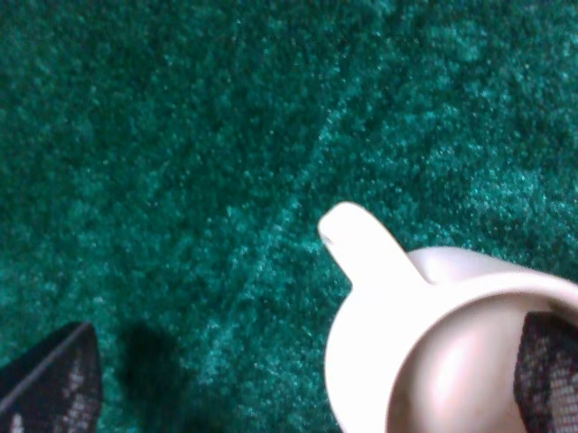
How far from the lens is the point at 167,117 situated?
128mm

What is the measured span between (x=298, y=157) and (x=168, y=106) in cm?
3.2

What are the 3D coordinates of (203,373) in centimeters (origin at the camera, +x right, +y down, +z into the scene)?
(-2.2, 3.9, 14.0)

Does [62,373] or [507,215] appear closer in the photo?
[62,373]

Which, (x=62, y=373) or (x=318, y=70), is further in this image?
(x=318, y=70)

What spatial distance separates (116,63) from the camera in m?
0.12

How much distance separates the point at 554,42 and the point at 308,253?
75 millimetres

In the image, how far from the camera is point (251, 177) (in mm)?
131

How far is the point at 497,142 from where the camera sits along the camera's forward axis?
0.13 metres

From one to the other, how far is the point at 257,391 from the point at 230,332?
0.68 inches

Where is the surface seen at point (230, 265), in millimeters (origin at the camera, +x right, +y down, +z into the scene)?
(-15, 12, 135)

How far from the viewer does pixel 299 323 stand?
0.14 metres

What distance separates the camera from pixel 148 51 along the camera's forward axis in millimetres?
125

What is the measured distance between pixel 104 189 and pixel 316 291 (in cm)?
5.7

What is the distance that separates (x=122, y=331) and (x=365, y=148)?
7.4 cm

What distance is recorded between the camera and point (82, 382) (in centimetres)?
10.2

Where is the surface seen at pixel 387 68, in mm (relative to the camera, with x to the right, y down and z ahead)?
(22, -35, 128)

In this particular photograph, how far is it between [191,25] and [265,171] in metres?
0.04

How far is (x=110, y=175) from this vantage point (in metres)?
0.13

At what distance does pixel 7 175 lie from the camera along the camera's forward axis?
129 millimetres

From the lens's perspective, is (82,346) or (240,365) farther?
(240,365)
